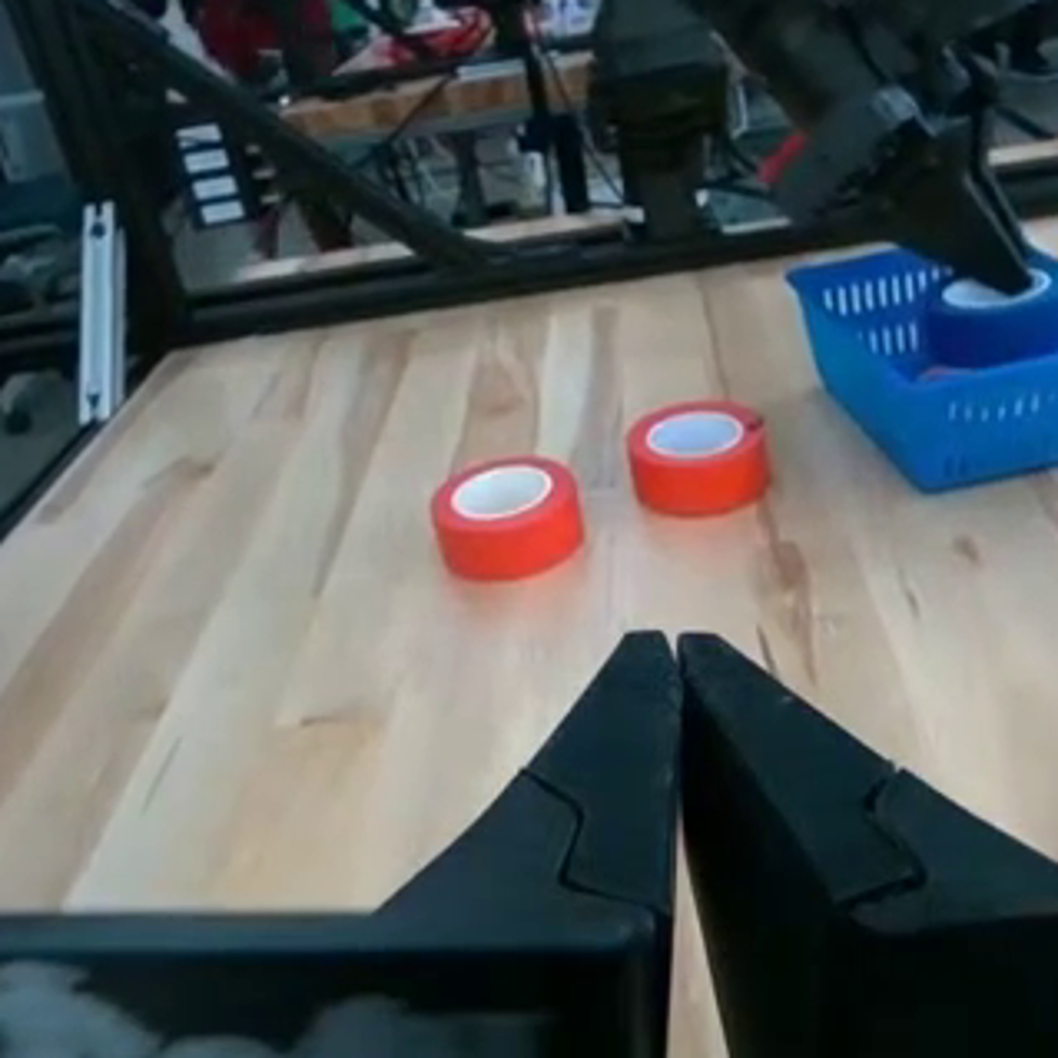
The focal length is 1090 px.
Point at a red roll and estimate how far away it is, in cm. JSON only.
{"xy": [505, 502], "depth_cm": 45.6}
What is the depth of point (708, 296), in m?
0.681
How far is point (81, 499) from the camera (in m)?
0.574
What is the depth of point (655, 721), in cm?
8.4
